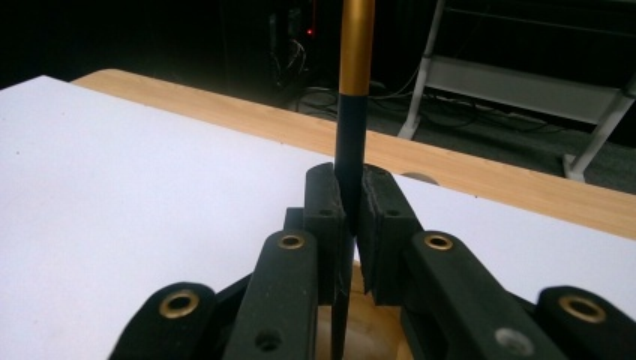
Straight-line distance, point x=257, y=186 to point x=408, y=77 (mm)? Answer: 1506
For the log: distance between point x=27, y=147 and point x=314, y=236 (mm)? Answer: 406
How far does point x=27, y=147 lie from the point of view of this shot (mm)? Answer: 341
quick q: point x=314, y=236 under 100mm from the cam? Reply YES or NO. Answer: YES
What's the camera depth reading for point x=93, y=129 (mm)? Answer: 370
